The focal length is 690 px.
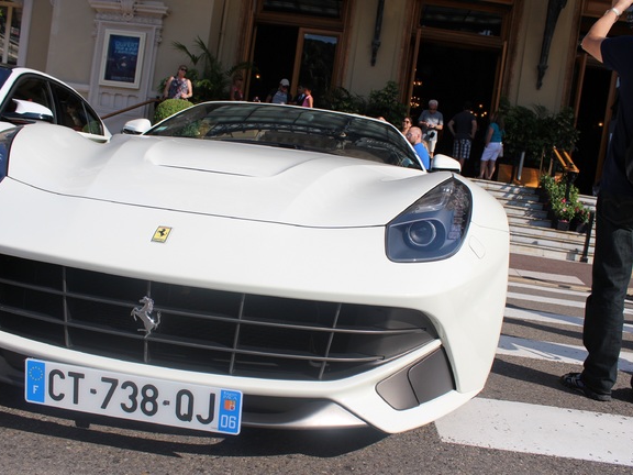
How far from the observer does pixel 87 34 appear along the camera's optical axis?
15716 mm

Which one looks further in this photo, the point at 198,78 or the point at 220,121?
the point at 198,78

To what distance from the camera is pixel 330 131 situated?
3741mm

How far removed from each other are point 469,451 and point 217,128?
84.8 inches

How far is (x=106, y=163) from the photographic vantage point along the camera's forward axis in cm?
257

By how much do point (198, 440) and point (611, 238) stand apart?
2018 mm

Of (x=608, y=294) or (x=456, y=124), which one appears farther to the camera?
(x=456, y=124)

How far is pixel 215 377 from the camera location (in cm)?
195

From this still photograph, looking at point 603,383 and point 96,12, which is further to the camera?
point 96,12

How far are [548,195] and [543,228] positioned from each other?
1.16 metres

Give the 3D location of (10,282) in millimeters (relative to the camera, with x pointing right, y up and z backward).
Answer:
(-924, -134, -2067)

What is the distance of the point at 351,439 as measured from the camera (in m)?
2.42

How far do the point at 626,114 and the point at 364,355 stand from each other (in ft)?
6.25

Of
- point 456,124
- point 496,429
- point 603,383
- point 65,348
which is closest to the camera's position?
point 65,348

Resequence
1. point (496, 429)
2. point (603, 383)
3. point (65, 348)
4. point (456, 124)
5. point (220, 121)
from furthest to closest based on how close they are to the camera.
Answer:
point (456, 124) → point (220, 121) → point (603, 383) → point (496, 429) → point (65, 348)

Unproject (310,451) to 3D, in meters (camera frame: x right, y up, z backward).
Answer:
(-0.02, -0.71, -2.29)

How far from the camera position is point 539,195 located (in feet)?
45.0

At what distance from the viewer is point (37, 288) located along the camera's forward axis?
2048mm

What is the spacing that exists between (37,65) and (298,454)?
1768 cm

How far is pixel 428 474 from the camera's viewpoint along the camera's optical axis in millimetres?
2251

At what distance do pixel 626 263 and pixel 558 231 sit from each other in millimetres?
9521

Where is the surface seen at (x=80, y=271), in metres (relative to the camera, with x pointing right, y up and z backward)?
(-0.72, -0.10, -2.08)

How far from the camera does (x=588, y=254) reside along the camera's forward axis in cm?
1172
